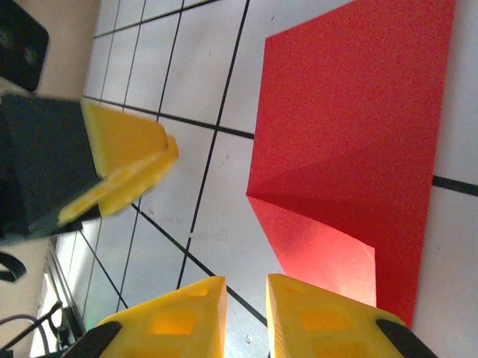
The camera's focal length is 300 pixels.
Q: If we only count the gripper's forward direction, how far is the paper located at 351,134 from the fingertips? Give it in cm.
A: About 6.7 cm.
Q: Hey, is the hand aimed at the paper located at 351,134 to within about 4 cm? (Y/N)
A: N
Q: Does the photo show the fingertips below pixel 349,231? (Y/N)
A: Y.
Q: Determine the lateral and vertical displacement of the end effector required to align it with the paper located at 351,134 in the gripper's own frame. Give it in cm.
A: 5.1 cm to the right; 3.0 cm up.
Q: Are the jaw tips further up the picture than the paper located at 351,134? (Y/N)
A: N.
